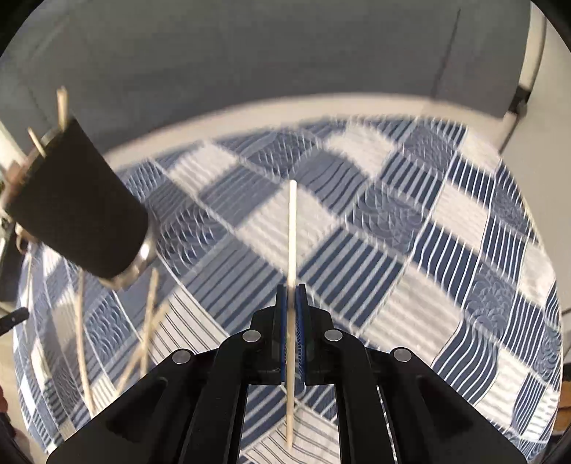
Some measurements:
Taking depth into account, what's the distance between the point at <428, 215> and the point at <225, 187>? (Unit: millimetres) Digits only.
229
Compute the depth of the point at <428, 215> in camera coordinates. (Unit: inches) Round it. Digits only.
8
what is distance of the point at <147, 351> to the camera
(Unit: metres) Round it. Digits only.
0.17
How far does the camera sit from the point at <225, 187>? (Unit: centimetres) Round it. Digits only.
25
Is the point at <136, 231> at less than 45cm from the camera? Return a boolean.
true
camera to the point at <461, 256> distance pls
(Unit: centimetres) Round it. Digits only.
18
